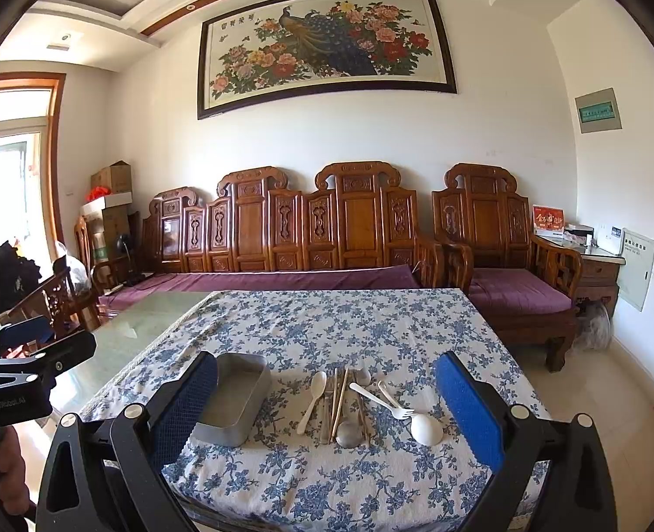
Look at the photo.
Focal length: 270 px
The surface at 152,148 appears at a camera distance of 1.76 m.
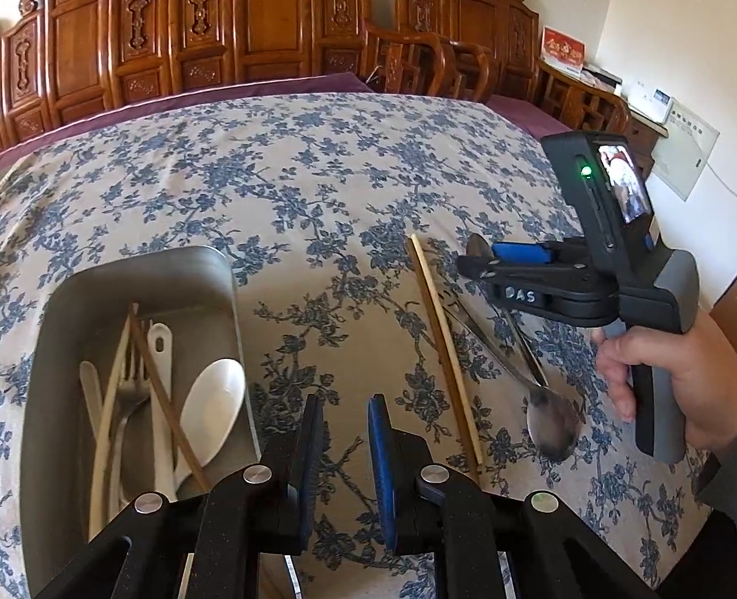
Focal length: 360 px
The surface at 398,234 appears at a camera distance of 0.32 m.
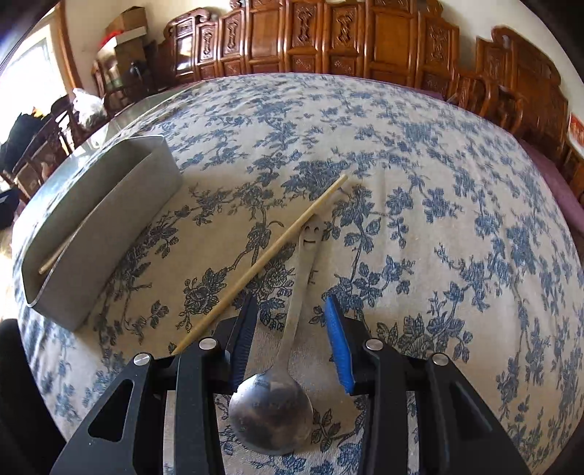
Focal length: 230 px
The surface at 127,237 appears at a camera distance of 0.16 m.
